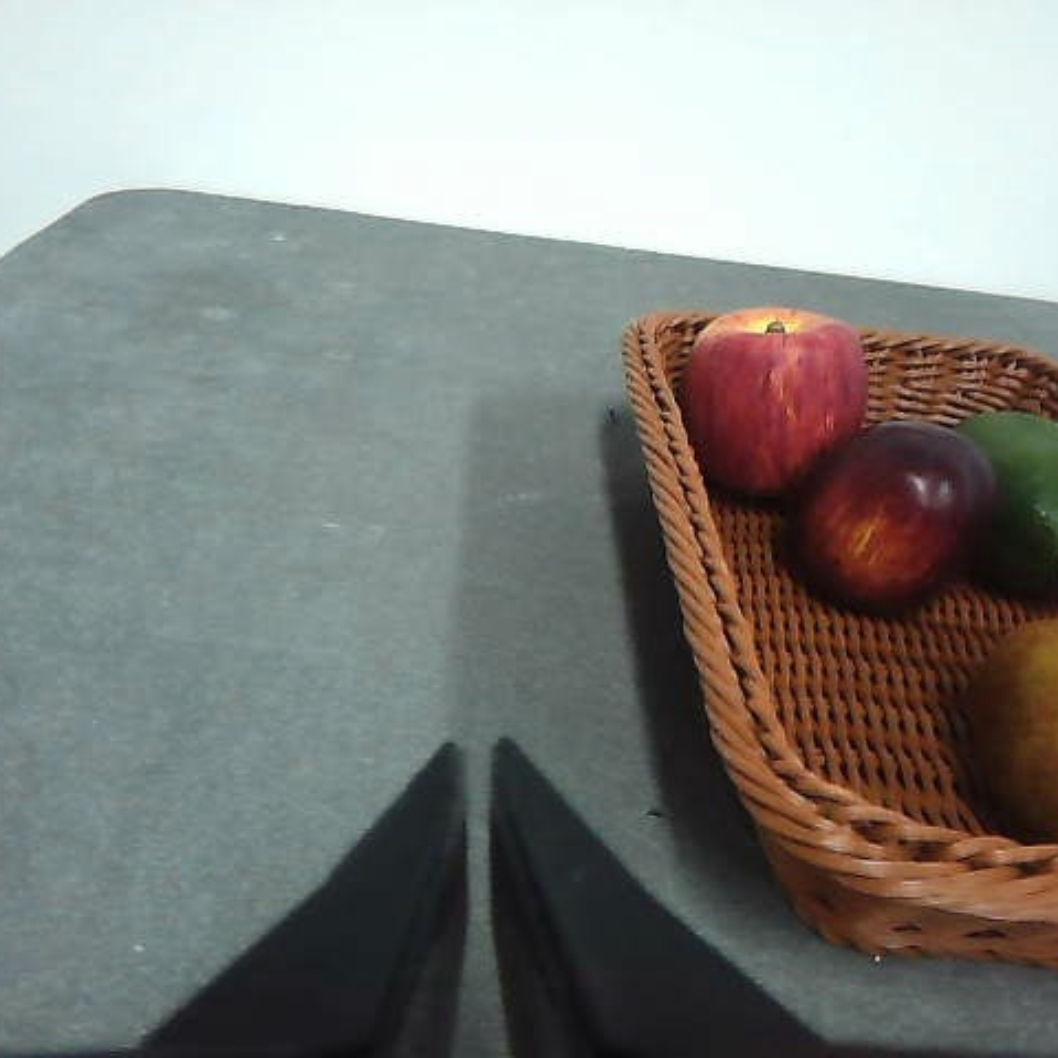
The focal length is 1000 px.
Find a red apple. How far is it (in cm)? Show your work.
Position in the image: (772, 395)
Opposite edges: (774, 307), (774, 494)
Size in the image = 494 - 307 = 187 px
Physical size: about 7.3 cm
Distance = focal length * physical size / size in the image = 1000 * 7.3 / 187 = 39.0 cm
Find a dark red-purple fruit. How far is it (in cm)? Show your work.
Position in the image: (887, 514)
Opposite edges: (827, 594), (961, 436)
Size in the image = sqrt((961 - 827)^2 + (594 - 436)^2) = 207 px
Physical size: about 6.7 cm
Distance = focal length * physical size / size in the image = 1000 * 6.7 / 207 = 32.4 cm
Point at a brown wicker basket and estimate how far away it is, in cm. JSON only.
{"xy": [721, 624], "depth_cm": 24.8}
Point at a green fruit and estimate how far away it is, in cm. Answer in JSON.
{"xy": [1048, 497], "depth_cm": 33.7}
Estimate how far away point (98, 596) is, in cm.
31.9
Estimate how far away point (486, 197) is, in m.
0.69
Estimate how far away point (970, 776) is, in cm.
28.5
